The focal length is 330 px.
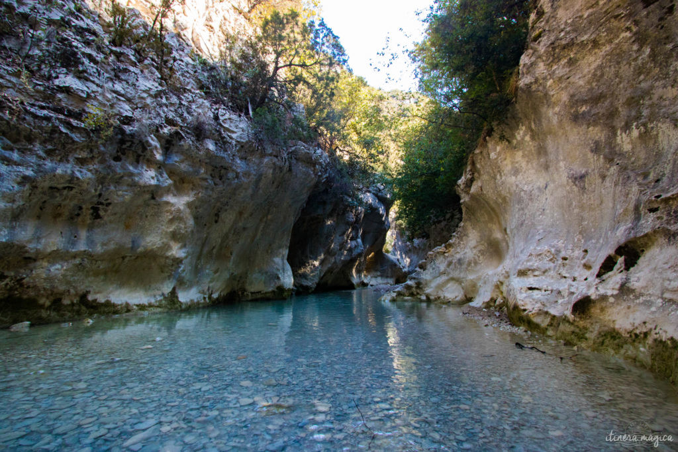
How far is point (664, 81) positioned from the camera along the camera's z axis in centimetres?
448

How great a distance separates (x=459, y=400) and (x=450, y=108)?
1225 cm

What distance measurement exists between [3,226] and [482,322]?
946 cm

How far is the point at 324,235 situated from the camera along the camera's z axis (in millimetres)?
19984

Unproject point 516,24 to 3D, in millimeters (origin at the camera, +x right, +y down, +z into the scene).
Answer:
(4907, -5595, 9250)

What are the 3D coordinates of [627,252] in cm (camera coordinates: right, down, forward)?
(365, 33, 422)

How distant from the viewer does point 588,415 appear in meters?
2.56

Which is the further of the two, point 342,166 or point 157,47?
point 342,166

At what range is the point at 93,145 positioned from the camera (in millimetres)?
7453

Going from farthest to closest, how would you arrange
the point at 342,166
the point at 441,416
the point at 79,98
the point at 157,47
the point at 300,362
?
the point at 342,166
the point at 157,47
the point at 79,98
the point at 300,362
the point at 441,416

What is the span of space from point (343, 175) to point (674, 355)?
14.8m

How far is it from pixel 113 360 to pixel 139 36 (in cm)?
887

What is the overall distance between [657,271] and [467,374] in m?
2.37

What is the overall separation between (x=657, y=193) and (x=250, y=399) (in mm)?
5109

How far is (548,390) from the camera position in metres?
3.09

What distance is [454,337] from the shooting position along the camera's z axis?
18.2 feet

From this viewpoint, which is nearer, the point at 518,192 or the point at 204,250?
the point at 518,192

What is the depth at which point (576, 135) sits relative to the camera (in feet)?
19.8

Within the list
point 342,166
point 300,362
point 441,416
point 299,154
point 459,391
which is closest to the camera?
point 441,416

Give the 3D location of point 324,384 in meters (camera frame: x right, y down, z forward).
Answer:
(-0.14, 1.56, 3.28)

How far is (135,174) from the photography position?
27.4 ft

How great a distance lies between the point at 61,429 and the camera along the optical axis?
2318mm

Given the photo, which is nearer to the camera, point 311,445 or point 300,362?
point 311,445
